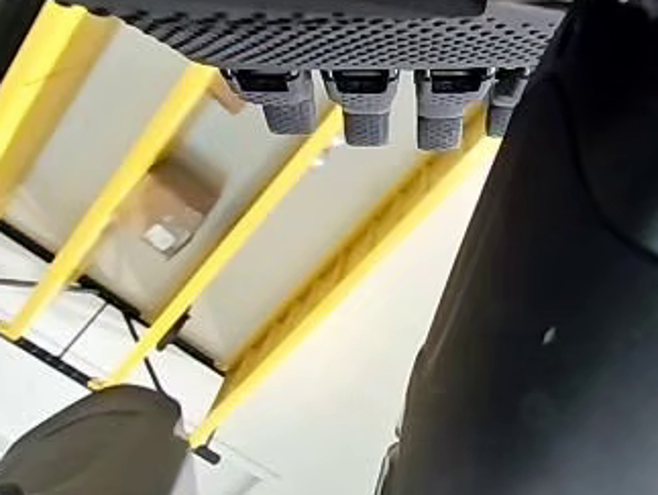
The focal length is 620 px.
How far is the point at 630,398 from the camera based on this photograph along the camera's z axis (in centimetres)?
6.3

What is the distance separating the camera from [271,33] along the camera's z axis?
82 millimetres

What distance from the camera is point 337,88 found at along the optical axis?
0.428 ft

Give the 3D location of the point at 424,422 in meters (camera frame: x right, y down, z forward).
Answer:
(0.013, 0.023, 0.083)

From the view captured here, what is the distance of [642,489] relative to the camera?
66 mm

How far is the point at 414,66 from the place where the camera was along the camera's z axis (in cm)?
10.5

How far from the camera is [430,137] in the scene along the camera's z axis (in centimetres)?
15.3

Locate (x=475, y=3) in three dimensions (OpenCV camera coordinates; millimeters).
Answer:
(15, -25, 60)

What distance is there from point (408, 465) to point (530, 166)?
4.7cm

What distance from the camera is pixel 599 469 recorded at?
0.068 meters

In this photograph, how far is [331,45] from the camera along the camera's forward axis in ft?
0.282

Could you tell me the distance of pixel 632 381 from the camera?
6.2 cm

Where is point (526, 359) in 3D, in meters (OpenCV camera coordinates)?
(0.022, 0.013, 0.068)
